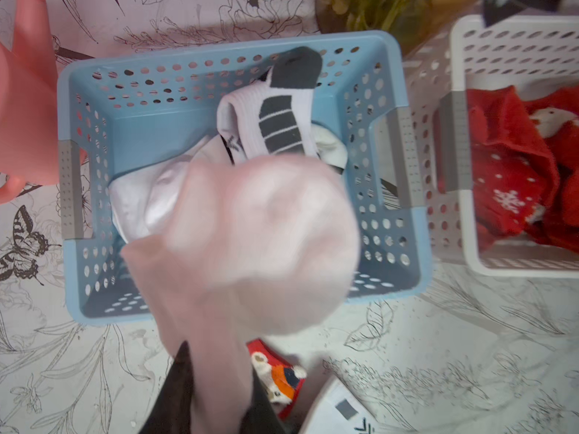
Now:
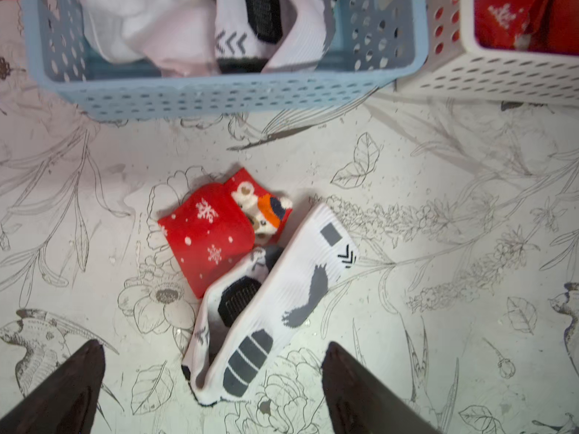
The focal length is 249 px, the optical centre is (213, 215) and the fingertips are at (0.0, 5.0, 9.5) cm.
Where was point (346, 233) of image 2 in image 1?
[361, 408]
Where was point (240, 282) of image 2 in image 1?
out of view
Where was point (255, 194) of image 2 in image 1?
[268, 363]
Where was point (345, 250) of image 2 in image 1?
[362, 423]
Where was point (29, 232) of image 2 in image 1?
[59, 395]
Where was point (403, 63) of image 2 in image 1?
[409, 285]
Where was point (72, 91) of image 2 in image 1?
[101, 324]
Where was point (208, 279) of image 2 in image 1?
out of view
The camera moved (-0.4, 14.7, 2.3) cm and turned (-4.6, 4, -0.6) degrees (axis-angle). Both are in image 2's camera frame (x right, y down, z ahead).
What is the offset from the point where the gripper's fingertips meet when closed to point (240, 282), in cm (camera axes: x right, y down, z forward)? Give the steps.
Same point in image 1: out of view, so can't triangulate
Estimated depth ≈ 22.7 cm
Right of the camera ≈ 2.4 cm
Down from the camera ≈ 5.8 cm
From the fingertips = (right, down, depth) − fingertips = (2.4, 5.8, 22.7) − (0.0, 5.0, 9.5) = (2.4, 0.8, 13.2) cm
Would closing now pinch that exact spot? no
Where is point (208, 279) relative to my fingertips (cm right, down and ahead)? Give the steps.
Same point in image 1: out of view, so can't triangulate
Estimated depth ≈ 23.5 cm
Right of the camera ≈ -0.5 cm
Down from the camera ≈ 5.7 cm
From the fingertips = (right, down, depth) − fingertips = (-0.5, 5.7, 23.5) − (0.0, 5.0, 9.5) = (-0.5, 0.7, 14.0) cm
Would closing now pinch that exact spot? no
